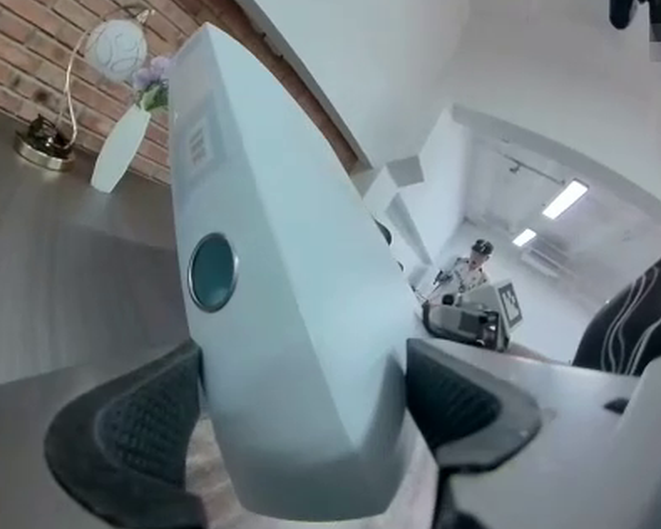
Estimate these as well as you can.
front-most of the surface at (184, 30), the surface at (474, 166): surface at (184, 30)
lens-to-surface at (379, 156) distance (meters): 1.52
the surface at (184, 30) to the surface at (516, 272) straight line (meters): 6.88
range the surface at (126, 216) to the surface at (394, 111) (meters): 1.49
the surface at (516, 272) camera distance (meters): 5.32
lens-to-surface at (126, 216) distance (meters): 0.45
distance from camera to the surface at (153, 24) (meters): 0.43
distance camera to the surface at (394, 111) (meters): 1.34
